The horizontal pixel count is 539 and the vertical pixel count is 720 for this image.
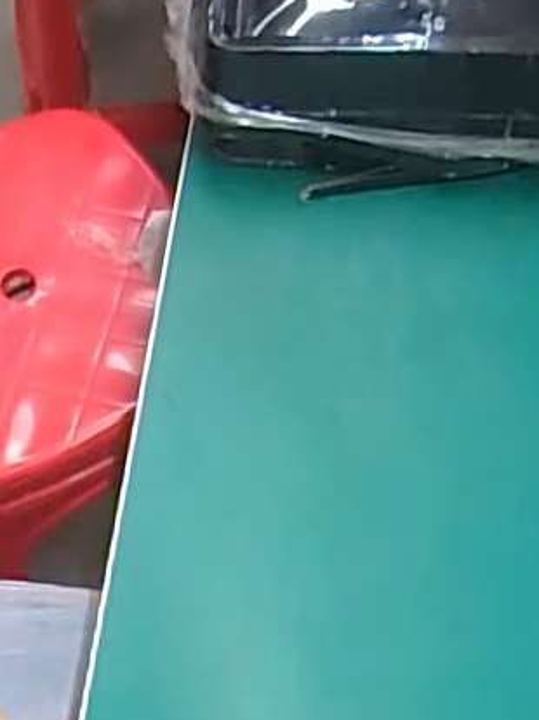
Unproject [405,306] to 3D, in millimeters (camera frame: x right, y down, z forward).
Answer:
(57, -22, 444)

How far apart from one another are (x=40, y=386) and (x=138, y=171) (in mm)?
184

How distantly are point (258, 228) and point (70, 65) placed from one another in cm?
92.5

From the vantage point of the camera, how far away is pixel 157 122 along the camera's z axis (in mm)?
1194

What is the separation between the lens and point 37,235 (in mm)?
750

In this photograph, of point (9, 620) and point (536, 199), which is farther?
point (9, 620)

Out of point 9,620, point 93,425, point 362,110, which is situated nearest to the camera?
point 362,110

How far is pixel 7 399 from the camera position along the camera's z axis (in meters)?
0.714

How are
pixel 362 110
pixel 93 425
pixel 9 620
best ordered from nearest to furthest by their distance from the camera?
pixel 362 110 → pixel 9 620 → pixel 93 425

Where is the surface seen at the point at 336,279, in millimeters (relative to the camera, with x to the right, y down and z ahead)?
(28, -34, 443)

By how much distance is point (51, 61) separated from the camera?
50.86 inches

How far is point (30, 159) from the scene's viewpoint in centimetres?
76.3

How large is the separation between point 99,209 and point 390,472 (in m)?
0.404

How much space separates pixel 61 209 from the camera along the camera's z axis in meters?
0.754

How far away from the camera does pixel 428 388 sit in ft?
1.442

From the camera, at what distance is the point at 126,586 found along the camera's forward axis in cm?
43.2

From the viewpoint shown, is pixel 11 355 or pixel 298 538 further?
pixel 11 355

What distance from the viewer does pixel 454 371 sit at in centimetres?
44.1

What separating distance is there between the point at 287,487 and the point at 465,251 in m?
0.124

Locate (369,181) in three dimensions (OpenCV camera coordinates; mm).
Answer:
(42, -75, 443)

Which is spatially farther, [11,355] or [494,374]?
[11,355]

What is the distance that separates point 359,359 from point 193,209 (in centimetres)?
9.3

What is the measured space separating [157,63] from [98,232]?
828 millimetres
